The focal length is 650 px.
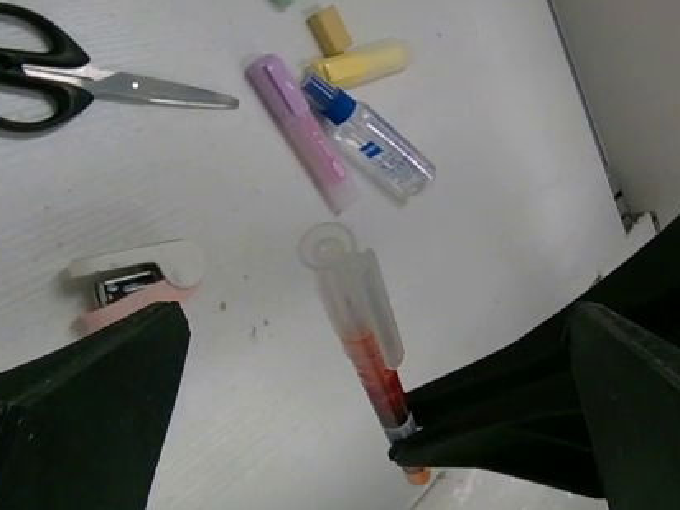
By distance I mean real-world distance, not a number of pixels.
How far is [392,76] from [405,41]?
1.49 inches

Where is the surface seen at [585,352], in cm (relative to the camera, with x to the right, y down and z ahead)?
(5.3, 2.1, 13.6)

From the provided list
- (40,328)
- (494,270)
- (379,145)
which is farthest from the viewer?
(494,270)

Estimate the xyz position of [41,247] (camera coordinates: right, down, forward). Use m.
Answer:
(-0.147, -0.004, 0.334)

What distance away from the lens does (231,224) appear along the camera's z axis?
1.344 ft

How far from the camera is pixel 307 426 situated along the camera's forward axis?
0.426 meters

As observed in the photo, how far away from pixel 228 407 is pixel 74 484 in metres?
0.291

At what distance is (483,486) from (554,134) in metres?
0.393

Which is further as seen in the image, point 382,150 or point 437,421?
point 382,150

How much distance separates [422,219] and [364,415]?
6.62 inches

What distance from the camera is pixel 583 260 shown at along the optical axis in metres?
0.711

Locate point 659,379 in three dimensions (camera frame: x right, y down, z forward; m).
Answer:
(0.049, 0.019, 0.094)

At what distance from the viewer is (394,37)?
542 millimetres

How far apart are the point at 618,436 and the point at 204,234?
0.314m

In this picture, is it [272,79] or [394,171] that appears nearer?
[272,79]

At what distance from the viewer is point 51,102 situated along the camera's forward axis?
0.346m

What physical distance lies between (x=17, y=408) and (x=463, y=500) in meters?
0.484

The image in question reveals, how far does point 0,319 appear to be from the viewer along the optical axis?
0.317m

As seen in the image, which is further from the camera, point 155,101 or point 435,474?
point 435,474

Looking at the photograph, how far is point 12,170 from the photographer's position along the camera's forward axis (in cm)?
33.0

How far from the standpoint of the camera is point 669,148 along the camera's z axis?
80.2 cm

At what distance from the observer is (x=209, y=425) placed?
1.249ft

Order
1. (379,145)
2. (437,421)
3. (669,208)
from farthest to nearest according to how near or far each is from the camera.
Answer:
(669,208) → (379,145) → (437,421)
